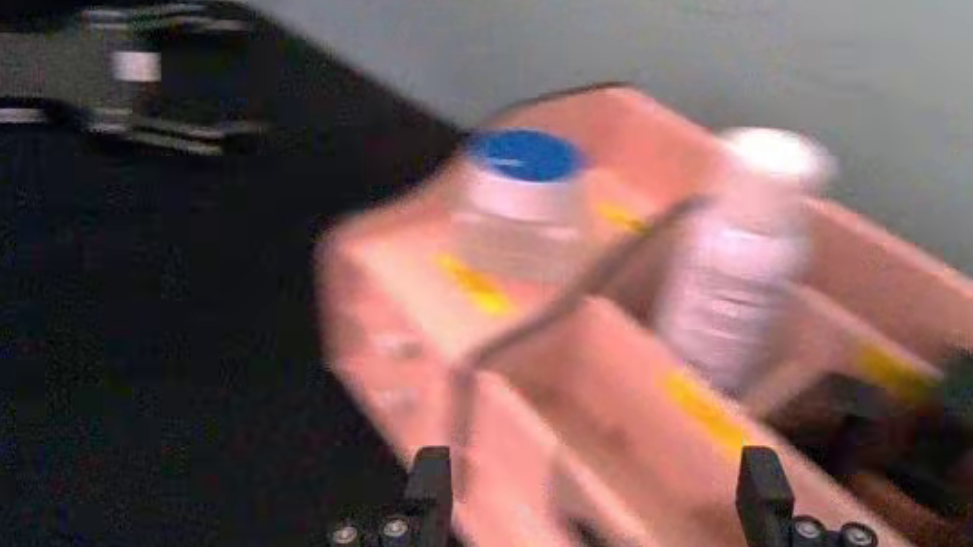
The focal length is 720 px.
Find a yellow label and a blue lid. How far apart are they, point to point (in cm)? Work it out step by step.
Yellow label: pixel (477, 283), depth ~ 33.6 cm
Blue lid: pixel (517, 153), depth ~ 32.6 cm
Difference across the image ~ 6.3 cm
Depth difference = 33.6 - 32.6 = 1.0 cm
Distance = sqrt(difference across the image**2 + depth difference**2) = sqrt(6.3**2 + 1.0**2) = 6.4 cm
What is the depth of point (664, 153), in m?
0.403
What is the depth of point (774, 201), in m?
0.244
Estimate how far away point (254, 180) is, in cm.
53.9
